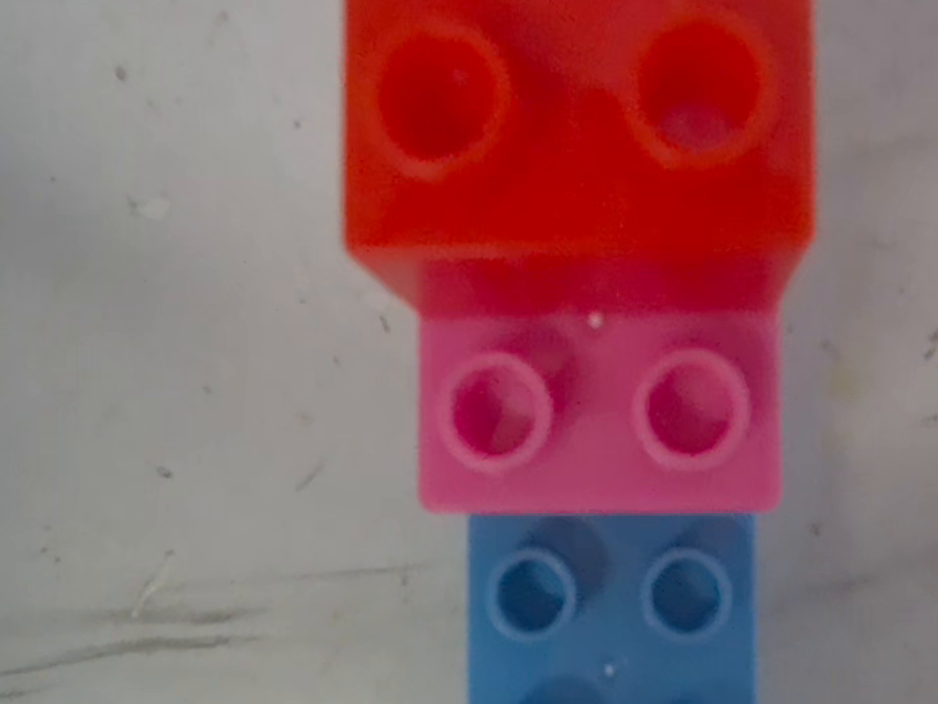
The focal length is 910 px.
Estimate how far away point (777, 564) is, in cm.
11.6
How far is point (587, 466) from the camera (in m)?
0.085
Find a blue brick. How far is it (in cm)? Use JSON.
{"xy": [612, 672], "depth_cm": 9.5}
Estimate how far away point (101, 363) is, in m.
0.125
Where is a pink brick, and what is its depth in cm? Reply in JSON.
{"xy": [621, 415], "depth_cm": 8.4}
